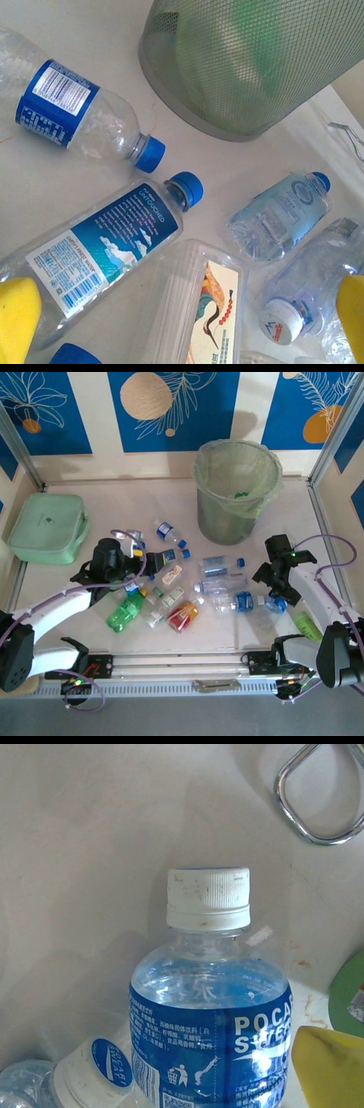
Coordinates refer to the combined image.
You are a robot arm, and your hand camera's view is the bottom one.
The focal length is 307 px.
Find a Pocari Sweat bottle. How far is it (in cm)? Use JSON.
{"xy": [207, 1009], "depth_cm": 9.9}
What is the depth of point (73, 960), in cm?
15.4
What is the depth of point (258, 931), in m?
0.149
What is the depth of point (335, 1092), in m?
0.076
